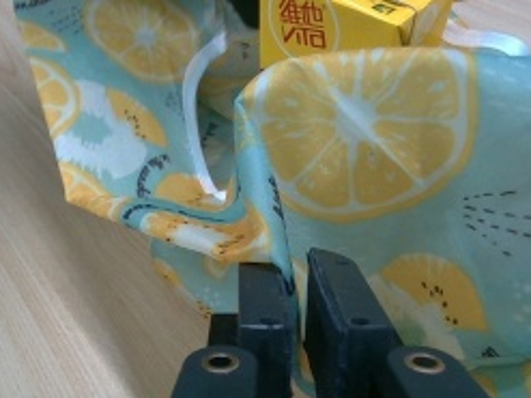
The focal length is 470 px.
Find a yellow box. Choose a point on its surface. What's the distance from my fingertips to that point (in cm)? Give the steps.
Where the fingertips would meet: at (289, 285), depth ≈ 11.2 cm
Yellow box: at (306, 26), depth ≈ 17.8 cm
Forward = object depth - fingertip depth = 17.8 - 11.2 = 6.6 cm
Right of the fingertips ≈ 1.2 cm
Down from the fingertips ≈ -9.5 cm
Total distance = √(forward² + right² + down²) = √(6.6² + 1.2² + (-9.5)²) = 11.6 cm
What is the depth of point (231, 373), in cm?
6.8
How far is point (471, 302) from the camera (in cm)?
13.7
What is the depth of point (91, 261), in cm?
23.1
